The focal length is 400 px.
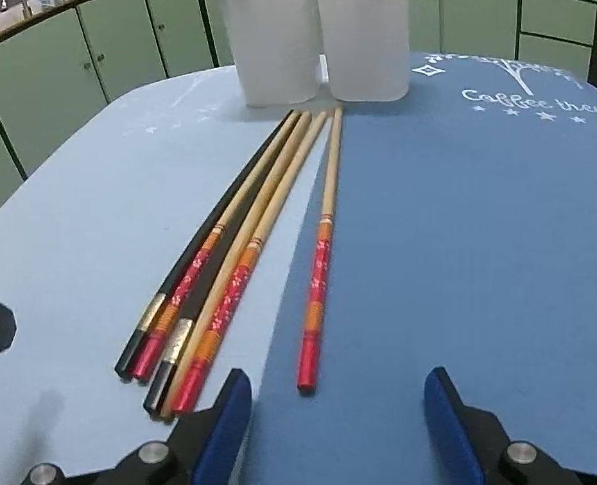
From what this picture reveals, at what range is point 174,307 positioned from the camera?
0.160 m

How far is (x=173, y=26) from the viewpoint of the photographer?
5.871 feet

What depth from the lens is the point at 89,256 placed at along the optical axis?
21.0 centimetres

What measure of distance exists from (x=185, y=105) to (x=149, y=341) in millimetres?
292

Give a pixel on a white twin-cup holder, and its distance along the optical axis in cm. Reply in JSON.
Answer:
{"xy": [317, 29], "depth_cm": 27.9}

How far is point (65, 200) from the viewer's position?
27.8 cm

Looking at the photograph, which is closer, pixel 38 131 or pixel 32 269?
pixel 32 269

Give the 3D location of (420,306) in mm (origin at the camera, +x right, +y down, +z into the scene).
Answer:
(46, 24, 144)

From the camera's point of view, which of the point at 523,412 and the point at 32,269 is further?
the point at 32,269

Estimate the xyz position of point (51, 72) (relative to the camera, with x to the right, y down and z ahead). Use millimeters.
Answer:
(-980, -683, 1216)

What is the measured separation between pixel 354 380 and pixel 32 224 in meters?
0.280

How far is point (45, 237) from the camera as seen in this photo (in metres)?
0.243

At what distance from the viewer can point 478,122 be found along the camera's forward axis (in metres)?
0.252

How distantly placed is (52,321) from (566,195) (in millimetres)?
285

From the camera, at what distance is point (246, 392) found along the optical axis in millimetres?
116

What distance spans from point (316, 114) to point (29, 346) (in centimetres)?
25.0

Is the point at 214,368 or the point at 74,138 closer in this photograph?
the point at 214,368

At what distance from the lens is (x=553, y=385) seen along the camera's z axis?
10.7cm
